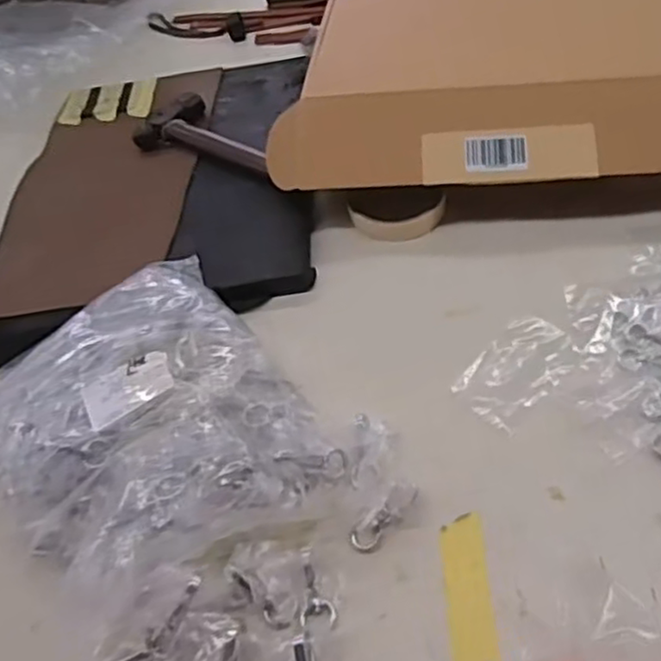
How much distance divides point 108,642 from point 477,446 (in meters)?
0.223

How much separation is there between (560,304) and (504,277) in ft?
0.168

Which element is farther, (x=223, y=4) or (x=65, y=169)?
(x=223, y=4)

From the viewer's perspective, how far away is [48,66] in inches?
30.98

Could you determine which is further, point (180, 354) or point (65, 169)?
point (65, 169)

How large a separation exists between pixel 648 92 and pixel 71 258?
508 millimetres

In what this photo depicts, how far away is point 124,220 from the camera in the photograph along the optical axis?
0.647 meters

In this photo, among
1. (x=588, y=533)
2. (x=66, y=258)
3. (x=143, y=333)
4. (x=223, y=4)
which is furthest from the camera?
(x=223, y=4)

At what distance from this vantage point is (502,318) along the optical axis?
48.8 cm

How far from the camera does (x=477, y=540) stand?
1.294 ft

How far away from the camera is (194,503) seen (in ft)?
1.355

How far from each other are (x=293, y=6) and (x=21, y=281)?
1.654 ft

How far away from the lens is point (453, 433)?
0.437m

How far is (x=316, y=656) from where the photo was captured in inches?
14.84

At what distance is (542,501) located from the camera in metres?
0.400

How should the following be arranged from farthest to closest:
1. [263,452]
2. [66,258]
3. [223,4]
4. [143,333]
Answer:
[223,4] > [66,258] > [143,333] > [263,452]

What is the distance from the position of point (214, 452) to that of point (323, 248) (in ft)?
0.674

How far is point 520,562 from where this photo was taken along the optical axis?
0.383 m

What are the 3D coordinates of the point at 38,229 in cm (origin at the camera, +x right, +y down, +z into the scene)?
(-25.3, -9.4, 64.6)

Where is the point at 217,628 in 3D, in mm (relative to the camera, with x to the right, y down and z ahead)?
(-53, 148, 383)

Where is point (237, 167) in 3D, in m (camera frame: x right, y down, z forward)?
(-0.082, -0.151, 0.627)

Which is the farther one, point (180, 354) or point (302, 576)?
point (180, 354)
